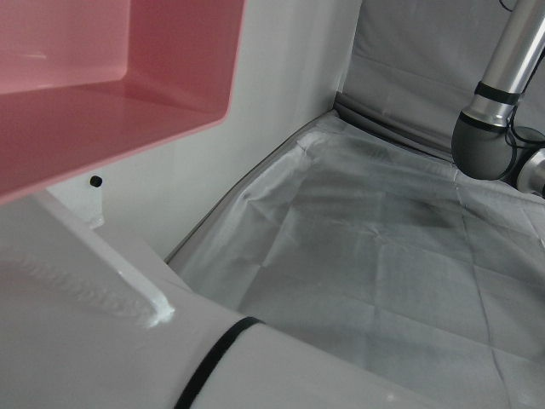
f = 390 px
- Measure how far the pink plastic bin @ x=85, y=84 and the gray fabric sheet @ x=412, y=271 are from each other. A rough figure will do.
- My estimate is 594 mm.
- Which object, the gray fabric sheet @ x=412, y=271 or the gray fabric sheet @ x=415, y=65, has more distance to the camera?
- The gray fabric sheet @ x=415, y=65 is more distant.
